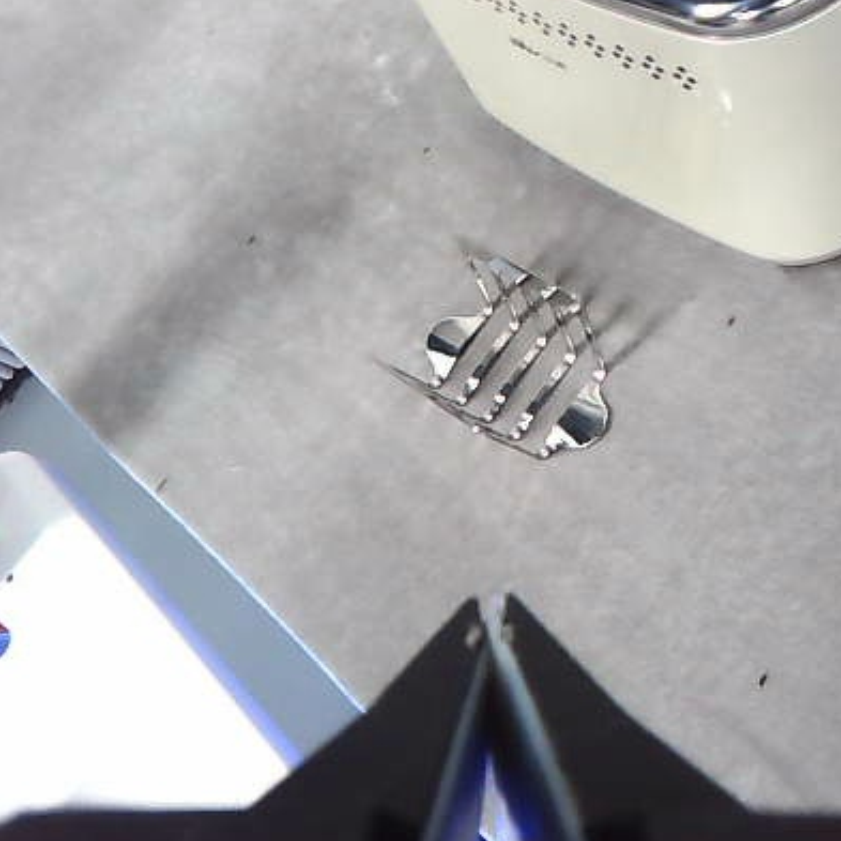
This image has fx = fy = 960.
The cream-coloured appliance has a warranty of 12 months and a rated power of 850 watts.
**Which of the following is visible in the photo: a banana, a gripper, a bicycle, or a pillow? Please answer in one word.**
Gripper

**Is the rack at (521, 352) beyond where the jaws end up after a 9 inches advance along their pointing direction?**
yes

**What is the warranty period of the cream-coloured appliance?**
12 months

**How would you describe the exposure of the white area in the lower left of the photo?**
Overexposed and washed out

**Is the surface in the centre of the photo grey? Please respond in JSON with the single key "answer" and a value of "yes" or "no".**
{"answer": "yes"}

